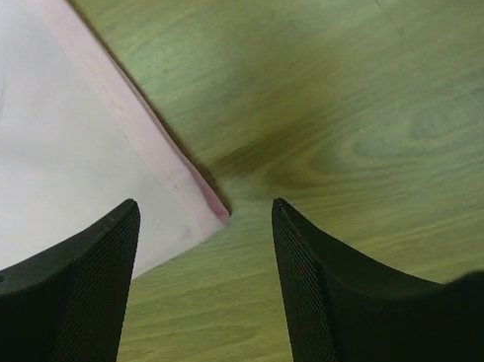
You're trying to reach the pink cloth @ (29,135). Move left or right?
left
Report the distance the pink cloth lies ahead of the fingertips along the gripper's heading.
0.058 metres
